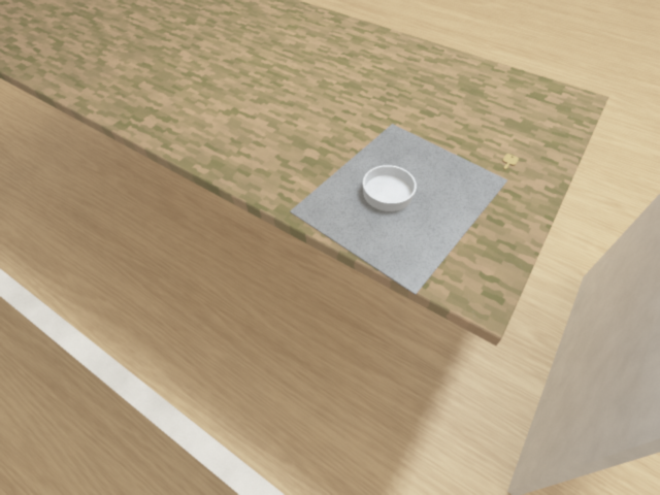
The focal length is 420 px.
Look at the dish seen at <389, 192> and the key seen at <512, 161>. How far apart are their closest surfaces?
7.8 inches
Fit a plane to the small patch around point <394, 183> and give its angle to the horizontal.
1 degree
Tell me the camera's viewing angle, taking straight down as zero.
36 degrees
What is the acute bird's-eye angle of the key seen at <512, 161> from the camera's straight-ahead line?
35 degrees
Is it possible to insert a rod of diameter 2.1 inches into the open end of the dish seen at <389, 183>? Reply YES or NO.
YES
